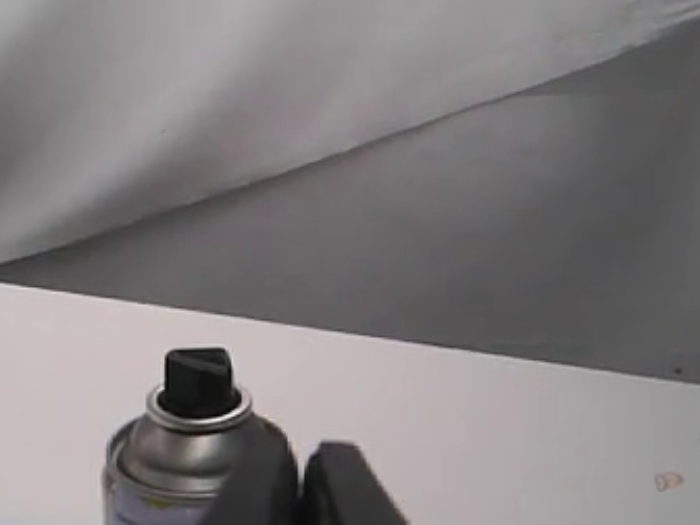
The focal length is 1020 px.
Q1. In a right-to-left scan of the image, is the black nozzle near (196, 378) met before or after the midpoint?
A1. after

Q2. Which side of centre, left or right, is the only one the black nozzle is present in?
A2. left

